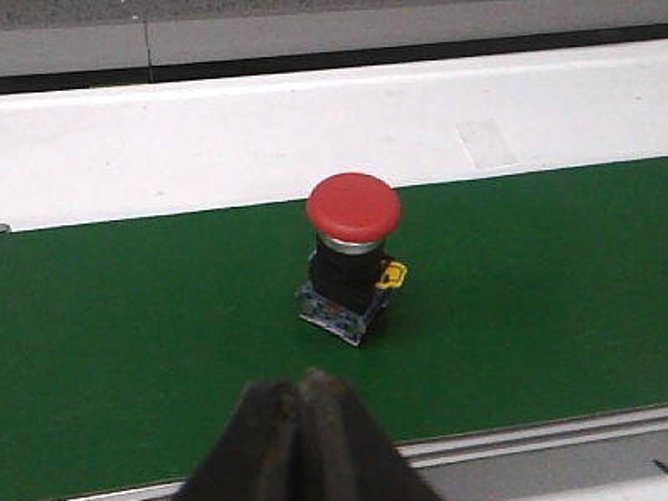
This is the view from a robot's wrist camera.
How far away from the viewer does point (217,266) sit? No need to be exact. 40 centimeters
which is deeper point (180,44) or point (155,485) Point (180,44)
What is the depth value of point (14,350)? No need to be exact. 37 centimeters
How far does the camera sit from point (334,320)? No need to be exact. 37 centimeters
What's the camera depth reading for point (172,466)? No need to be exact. 33 centimeters
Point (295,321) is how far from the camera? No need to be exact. 39 centimeters
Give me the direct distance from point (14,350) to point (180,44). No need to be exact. 30 centimeters
